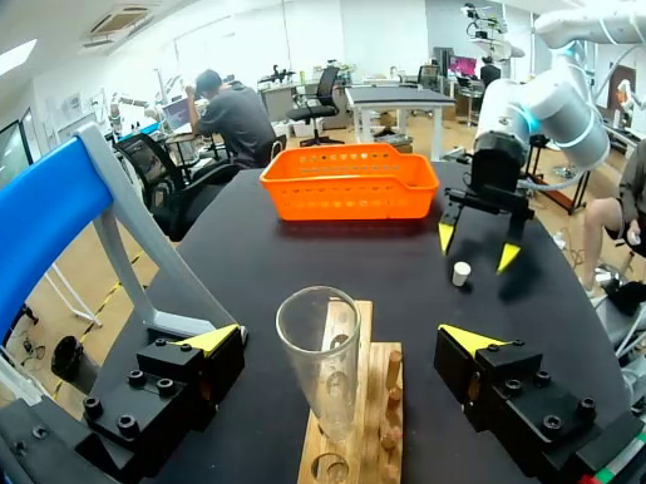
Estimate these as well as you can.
Between the Rack at x=350, y=453 and the point at x=275, y=416, which is nearer the lens?
The Rack at x=350, y=453.

How far apart, point to point, are the point at x=241, y=420 and the Rack at x=350, y=453?
Roughly 113 mm.

How much distance separates the camera from the point at x=408, y=223?
Roughly 429 mm.

Find the distance between the point at x=439, y=319 and the camera.
Roughly 280 mm.

I'm trying to figure out if the point at x=366, y=337 or the point at x=516, y=137 is closer to the camera. Which?
The point at x=366, y=337.

